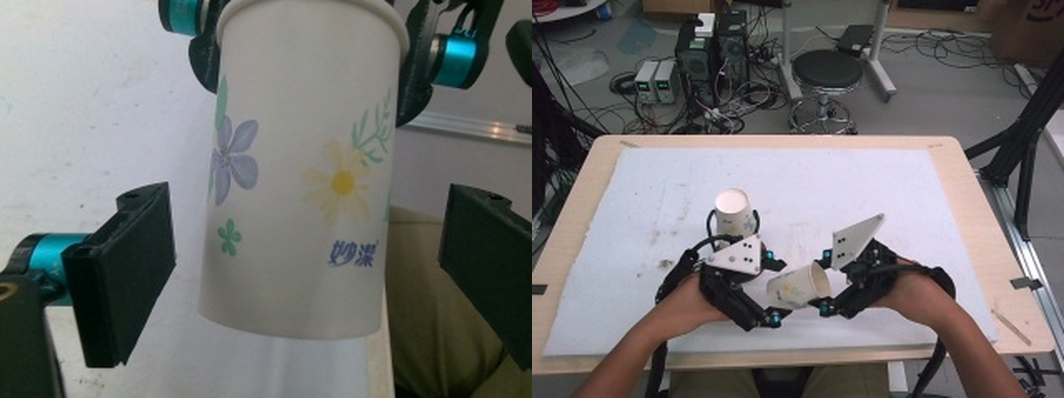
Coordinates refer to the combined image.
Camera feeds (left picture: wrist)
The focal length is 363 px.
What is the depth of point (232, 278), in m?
0.07
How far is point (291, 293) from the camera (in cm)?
7.1
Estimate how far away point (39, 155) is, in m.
0.28
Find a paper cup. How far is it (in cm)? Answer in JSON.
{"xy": [300, 167], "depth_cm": 7.0}
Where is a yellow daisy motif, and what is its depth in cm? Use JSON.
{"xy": [339, 185], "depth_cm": 7.2}
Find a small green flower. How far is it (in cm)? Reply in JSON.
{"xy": [229, 239], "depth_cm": 7.5}
